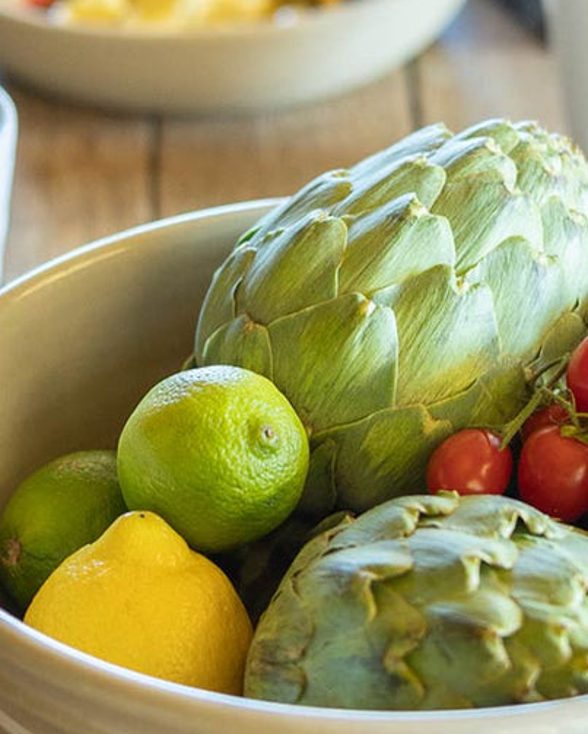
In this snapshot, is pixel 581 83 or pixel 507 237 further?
pixel 581 83

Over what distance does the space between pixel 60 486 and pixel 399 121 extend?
48 centimetres

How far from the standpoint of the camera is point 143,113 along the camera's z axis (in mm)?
1082

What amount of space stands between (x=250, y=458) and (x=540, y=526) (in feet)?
0.30

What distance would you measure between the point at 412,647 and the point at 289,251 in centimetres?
16

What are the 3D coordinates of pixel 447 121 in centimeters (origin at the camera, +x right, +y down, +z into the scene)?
(9, -14, 106)

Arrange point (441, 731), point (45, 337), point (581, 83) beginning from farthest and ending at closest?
point (581, 83) > point (45, 337) > point (441, 731)

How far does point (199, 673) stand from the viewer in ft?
1.83

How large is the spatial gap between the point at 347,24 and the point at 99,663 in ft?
1.95

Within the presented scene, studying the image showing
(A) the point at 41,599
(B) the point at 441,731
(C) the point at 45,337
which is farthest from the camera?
(C) the point at 45,337

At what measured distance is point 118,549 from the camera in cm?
57

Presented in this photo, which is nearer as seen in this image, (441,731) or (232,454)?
(441,731)

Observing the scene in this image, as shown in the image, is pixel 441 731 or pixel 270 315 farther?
pixel 270 315

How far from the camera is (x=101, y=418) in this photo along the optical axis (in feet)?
2.36

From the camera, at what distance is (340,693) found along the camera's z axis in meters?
0.52

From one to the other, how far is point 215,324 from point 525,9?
1.90 feet

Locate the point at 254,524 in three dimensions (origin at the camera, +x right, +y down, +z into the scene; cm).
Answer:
(-1, 5, 59)

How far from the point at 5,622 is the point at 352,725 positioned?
0.10 metres

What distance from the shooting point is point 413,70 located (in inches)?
44.1

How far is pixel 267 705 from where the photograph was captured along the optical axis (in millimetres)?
486

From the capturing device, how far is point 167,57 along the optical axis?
1.03m

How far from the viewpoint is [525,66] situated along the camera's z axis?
1.12 metres

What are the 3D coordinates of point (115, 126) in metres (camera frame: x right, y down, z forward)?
(-0.10, -0.14, 1.08)
